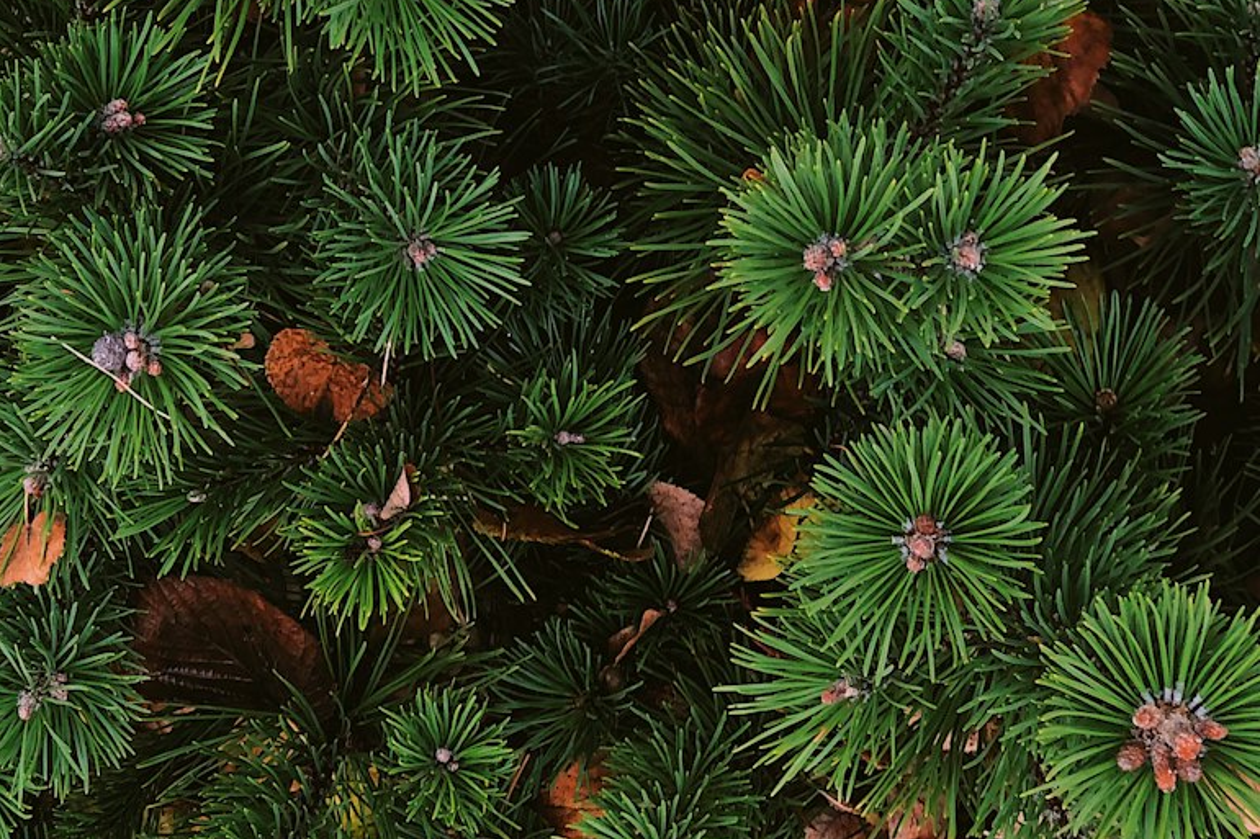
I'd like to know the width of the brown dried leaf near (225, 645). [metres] 0.032 m.
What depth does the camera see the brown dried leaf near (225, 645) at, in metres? 0.633 m.
